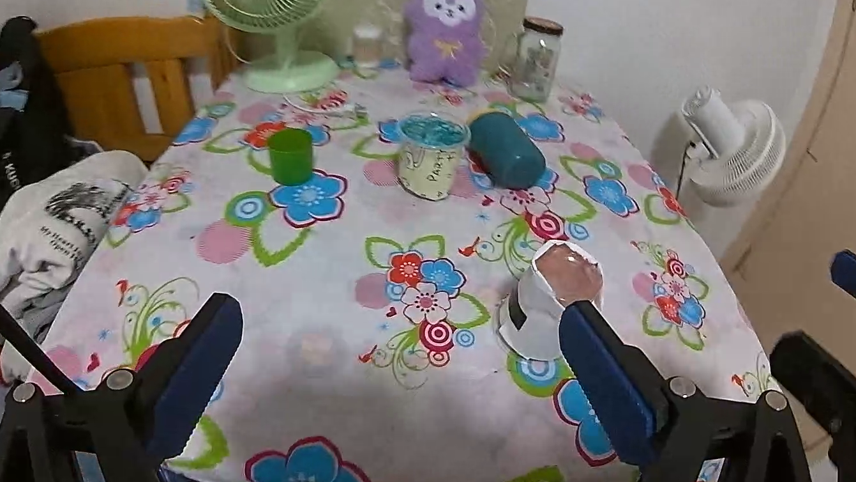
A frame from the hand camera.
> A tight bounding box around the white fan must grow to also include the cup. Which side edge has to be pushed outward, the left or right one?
left
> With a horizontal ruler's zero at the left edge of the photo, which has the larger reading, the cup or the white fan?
the white fan
